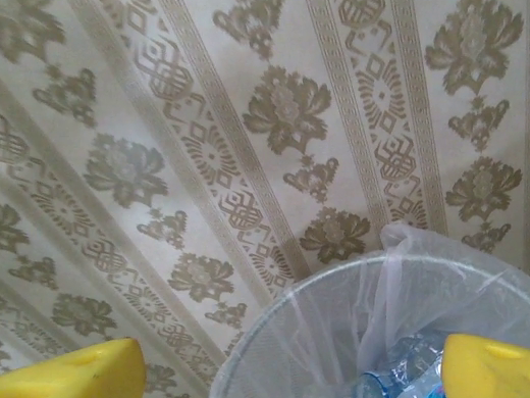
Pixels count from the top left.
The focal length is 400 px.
Straight-line range from the fingertips to the bin at (382, 397): 13.5 in.
